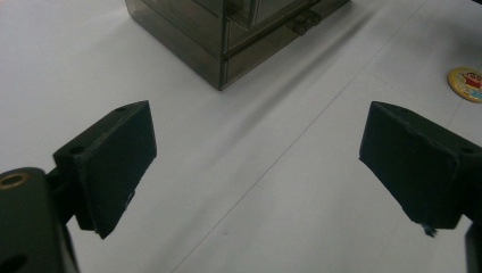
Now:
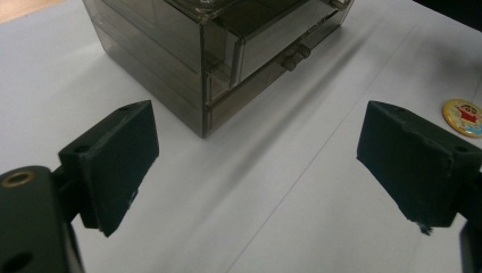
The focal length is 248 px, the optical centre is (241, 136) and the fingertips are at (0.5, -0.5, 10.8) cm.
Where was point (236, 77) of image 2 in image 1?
[253, 19]
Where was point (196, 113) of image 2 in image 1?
[214, 65]
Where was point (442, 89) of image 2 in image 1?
[448, 59]
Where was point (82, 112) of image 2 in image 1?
[107, 69]
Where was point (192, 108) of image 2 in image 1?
[211, 59]
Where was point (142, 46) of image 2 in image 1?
[168, 4]
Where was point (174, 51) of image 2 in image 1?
out of view
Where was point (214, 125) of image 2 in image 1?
[229, 79]
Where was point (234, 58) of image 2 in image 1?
[252, 4]
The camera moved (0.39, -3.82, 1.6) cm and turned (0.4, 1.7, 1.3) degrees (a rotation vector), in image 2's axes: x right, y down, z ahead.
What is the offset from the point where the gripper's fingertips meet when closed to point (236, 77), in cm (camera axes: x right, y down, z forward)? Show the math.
In image 1: (253, 19)
Lens distortion: small
With the camera's turn undone = (253, 19) rotated by (-0.4, -1.7, -1.3) degrees = (243, 21)
Disparity in y = 21 - 77 = -56 px
Pixels from centre = 21 - 136 = -115 px
Depth = (focal length * move down - pixels from centre * move ahead) / disparity = (248 * (-3.82) - (-115) * 1.6) / (-56) = (-947.36 - (-184)) / (-56) = -763.36 / (-56) = 13.6 cm
Right of the camera = (x - centre x) * depth / focal length = (236 - 241) * 13.6 / 248 = -0.3 cm
Down from the camera = (y - centre y) * depth / focal length = (77 - 136) * 13.6 / 248 = -3.2 cm
Offset = (right, down, depth) - fingertips = (-0.3, -3.2, 13.6) - (0.5, -0.5, 10.8) = (-0.8, -2.7, 2.8) cm
Would the fingertips close on that exact spot? no
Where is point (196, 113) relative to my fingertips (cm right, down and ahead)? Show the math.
In image 1: (214, 65)
Lens distortion: small
With the camera's turn undone = (214, 65) rotated by (-0.4, -1.7, -1.3) degrees = (205, 67)
Disparity in y = 67 - 113 = -46 px
Pixels from centre = 67 - 136 = -69 px
Depth = (focal length * move down - pixels from centre * move ahead) / disparity = (248 * (-3.82) - (-69) * 1.6) / (-46) = (-947.36 - (-110.4)) / (-46) = -836.96 / (-46) = 18.2 cm
Right of the camera = (x - centre x) * depth / focal length = (196 - 241) * 18.2 / 248 = -3.3 cm
Down from the camera = (y - centre y) * depth / focal length = (113 - 136) * 18.2 / 248 = -1.7 cm
Offset = (right, down, depth) - fingertips = (-3.3, -1.7, 18.2) - (0.5, -0.5, 10.8) = (-3.8, -1.2, 7.4) cm
Would the fingertips close on that exact spot? no
